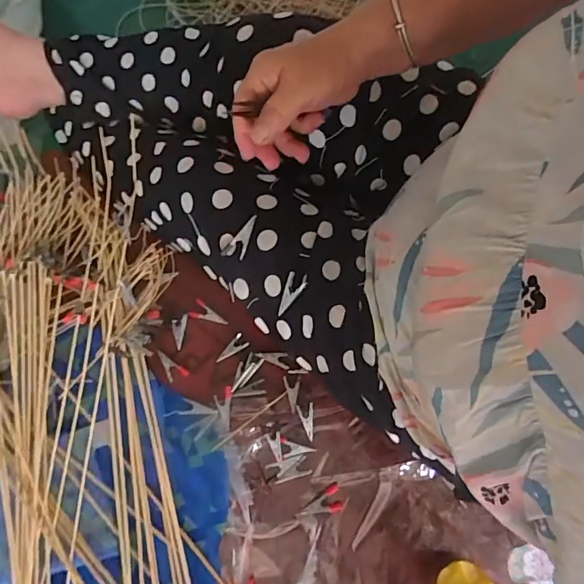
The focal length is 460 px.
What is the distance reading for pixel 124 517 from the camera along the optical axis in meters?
0.49

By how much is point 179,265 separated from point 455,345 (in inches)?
16.01

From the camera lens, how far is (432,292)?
0.25 m

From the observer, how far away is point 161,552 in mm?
484

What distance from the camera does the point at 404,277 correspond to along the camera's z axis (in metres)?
0.34

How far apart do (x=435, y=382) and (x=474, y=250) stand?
7.2cm

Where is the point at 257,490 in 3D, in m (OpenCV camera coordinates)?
(-0.037, 0.218, 0.499)

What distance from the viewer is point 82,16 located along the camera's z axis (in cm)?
173.1

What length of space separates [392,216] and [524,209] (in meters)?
0.16

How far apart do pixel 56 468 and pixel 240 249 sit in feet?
1.02

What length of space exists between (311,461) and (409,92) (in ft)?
1.30

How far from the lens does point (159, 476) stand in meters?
0.50

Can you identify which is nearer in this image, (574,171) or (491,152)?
(574,171)

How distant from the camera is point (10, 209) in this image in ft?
1.64

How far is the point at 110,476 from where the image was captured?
1.634 ft

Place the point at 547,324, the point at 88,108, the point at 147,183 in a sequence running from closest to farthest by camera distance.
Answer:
the point at 547,324 → the point at 147,183 → the point at 88,108

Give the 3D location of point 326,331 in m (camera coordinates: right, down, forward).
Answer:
(0.031, 0.035, 0.405)

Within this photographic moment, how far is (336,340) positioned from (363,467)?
0.19 meters

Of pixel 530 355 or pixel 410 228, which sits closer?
pixel 530 355

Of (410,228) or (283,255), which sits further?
(283,255)

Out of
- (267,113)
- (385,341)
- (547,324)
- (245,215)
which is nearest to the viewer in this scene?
(547,324)

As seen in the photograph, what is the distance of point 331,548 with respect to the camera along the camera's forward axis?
0.49 metres

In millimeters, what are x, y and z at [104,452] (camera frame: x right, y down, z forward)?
(-209, 179, 508)
